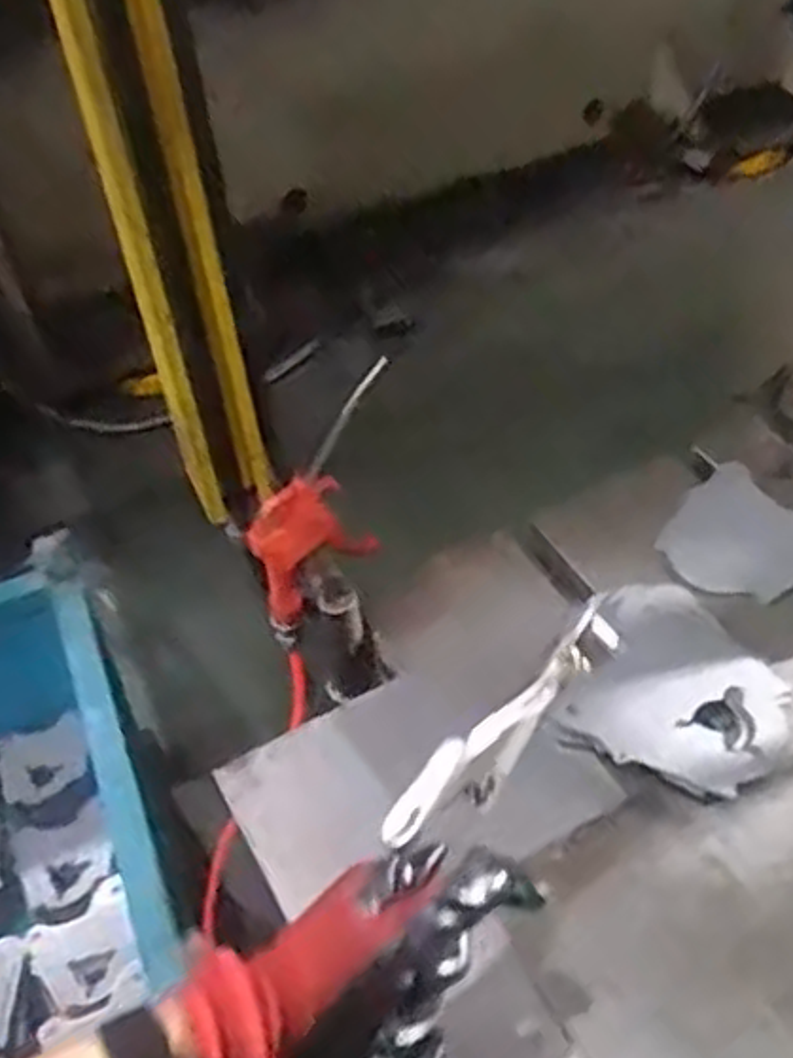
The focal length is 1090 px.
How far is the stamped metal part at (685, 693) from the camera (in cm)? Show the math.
Endpoints: (587, 636), (790, 723)
Actual span ≈ 14.1 cm
Span in the image = √((790 - 587)² + (723 - 636)²) = 221 px
Distance from the camera = focal length · actual span / span in the image = 1090 · 14.1 / 221 = 69.5 cm
